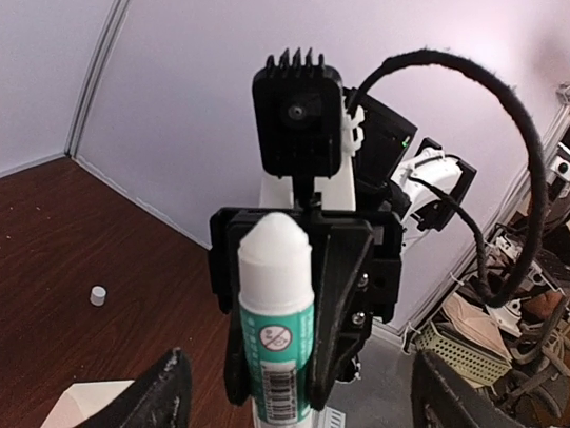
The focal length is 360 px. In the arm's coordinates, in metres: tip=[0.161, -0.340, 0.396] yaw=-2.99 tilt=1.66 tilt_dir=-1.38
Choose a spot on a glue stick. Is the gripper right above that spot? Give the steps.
Glue stick: at (275, 251)
Spot straight below the gripper: (282, 392)
Error right in the picture ≈ -0.021 m
Error up in the picture ≈ 0.013 m
Picture right, in the arm's axes = (cos(yaw), sin(yaw)) = (cos(-2.99), sin(-2.99)) = (-0.989, -0.151)
Picture up, in the arm's axes = (-sin(yaw), cos(yaw)) = (0.151, -0.989)
Move = error right × picture right + error up × picture up = -0.021 × (-0.989, -0.151) + 0.013 × (0.151, -0.989) = (0.023, -0.010) m
Target = tip + move = (0.161, -0.340) + (0.023, -0.010) = (0.184, -0.350) m
Length of the move = √(0.023² + (-0.010)²) = 0.025 m
Lined up (within 0.02 m)? 0.025 ≥ 0.02, so no
